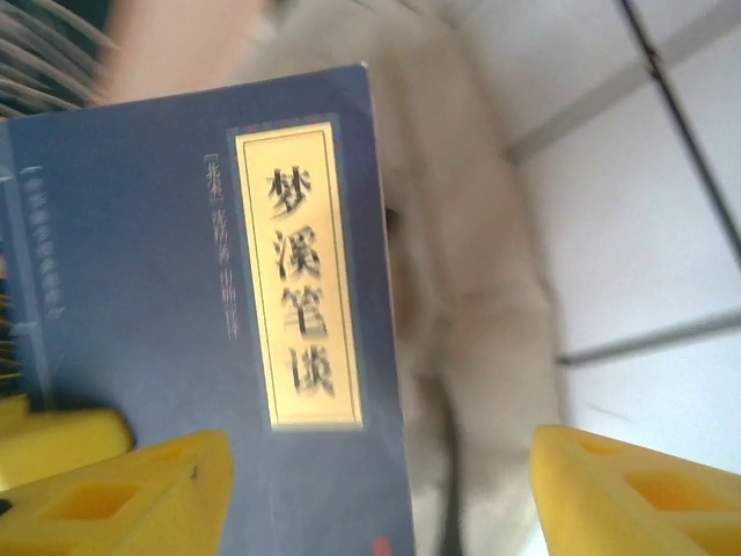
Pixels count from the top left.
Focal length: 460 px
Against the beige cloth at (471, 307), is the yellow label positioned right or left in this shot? Left.
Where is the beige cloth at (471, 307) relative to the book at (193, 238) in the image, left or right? Right.
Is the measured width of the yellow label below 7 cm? Yep.
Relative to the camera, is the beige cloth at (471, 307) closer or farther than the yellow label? Farther.
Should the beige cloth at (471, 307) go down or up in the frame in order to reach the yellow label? Up.
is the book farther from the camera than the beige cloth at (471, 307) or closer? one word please Closer.
